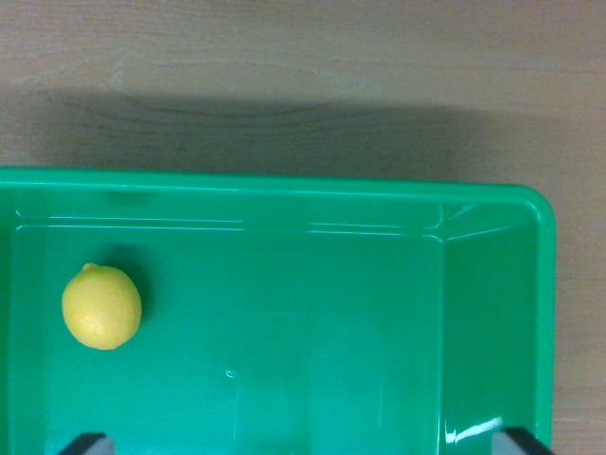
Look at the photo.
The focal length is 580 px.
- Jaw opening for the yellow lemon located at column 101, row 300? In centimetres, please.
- Best guess: 5.9 cm.
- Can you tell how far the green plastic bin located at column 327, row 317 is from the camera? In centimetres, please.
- 47.0 cm, roughly.
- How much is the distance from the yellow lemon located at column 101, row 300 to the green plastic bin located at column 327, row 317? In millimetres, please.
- 173 mm
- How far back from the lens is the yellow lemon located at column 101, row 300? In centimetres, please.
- Looks like 40.9 cm.
